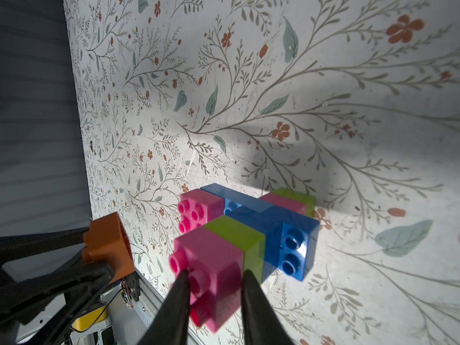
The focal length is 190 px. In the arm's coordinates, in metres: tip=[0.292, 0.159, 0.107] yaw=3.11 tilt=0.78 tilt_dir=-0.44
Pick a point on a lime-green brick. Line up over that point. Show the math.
Lime-green brick: at (231, 230)
Spot straight below the gripper: (220, 280)
Gap right in the picture ≈ -0.007 m, ignoring height (the point only appears right of the landing spot because of the viewpoint)
Gap up in the picture ≈ 0.016 m
Picture right, in the arm's axes = (cos(yaw), sin(yaw)) = (cos(3.11), sin(3.11)) = (-1.000, 0.032)
Picture up, in the arm's axes = (-sin(yaw), cos(yaw)) = (-0.032, -1.000)
Move = gap right · picture right + gap up · picture up = -0.007 · (-1.000, 0.032) + 0.016 · (-0.032, -1.000) = (0.006, -0.016) m
Goal = tip + move = (0.292, 0.159) + (0.006, -0.016) = (0.298, 0.143) m
Distance to move = √(0.006² + (-0.016)²) = 0.017 m
Lined up already (within 0.02 m)? 0.017 < 0.02, so yes
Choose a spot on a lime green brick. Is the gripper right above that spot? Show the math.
Lime green brick: at (299, 196)
Spot straight below the gripper: (220, 280)
Gap right in the picture ≈ 0.001 m
Gap up in the picture ≈ 0.017 m
Picture right, in the arm's axes = (cos(yaw), sin(yaw)) = (cos(3.11), sin(3.11)) = (-1.000, 0.032)
Picture up, in the arm's axes = (-sin(yaw), cos(yaw)) = (-0.032, -1.000)
Move = gap right · picture right + gap up · picture up = 0.001 · (-1.000, 0.032) + 0.017 · (-0.032, -1.000) = (-0.002, -0.017) m
Goal = tip + move = (0.292, 0.159) + (-0.002, -0.017) = (0.290, 0.142) m
Distance to move = √((-0.002)² + (-0.017)²) = 0.017 m
Lined up (within 0.02 m)? 0.017 < 0.02, so yes
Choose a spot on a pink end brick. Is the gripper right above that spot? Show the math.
Pink end brick: at (200, 206)
Spot straight below the gripper: (220, 280)
Gap right in the picture ≈ -0.046 m
Gap up in the picture ≈ 0.016 m
Picture right, in the arm's axes = (cos(yaw), sin(yaw)) = (cos(3.11), sin(3.11)) = (-1.000, 0.032)
Picture up, in the arm's axes = (-sin(yaw), cos(yaw)) = (-0.032, -1.000)
Move = gap right · picture right + gap up · picture up = -0.046 · (-1.000, 0.032) + 0.016 · (-0.032, -1.000) = (0.045, -0.017) m
Goal = tip + move = (0.292, 0.159) + (0.045, -0.017) = (0.337, 0.142) m
Distance to move = √(0.045² + (-0.017)²) = 0.048 m
Lined up (within 0.02 m)? 0.048 ≥ 0.02, so no
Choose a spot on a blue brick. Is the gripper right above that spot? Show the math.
Blue brick: at (237, 199)
Spot straight below the gripper: (220, 280)
Gap right in the picture ≈ -0.030 m, ignoring height (the point only appears right of the landing spot because of the viewpoint)
Gap up in the picture ≈ 0.019 m
Picture right, in the arm's axes = (cos(yaw), sin(yaw)) = (cos(3.11), sin(3.11)) = (-1.000, 0.032)
Picture up, in the arm's axes = (-sin(yaw), cos(yaw)) = (-0.032, -1.000)
Move = gap right · picture right + gap up · picture up = -0.030 · (-1.000, 0.032) + 0.019 · (-0.032, -1.000) = (0.029, -0.020) m
Goal = tip + move = (0.292, 0.159) + (0.029, -0.020) = (0.321, 0.139) m
Distance to move = √(0.029² + (-0.020)²) = 0.035 m
Lined up (within 0.02 m)? 0.035 ≥ 0.02, so no
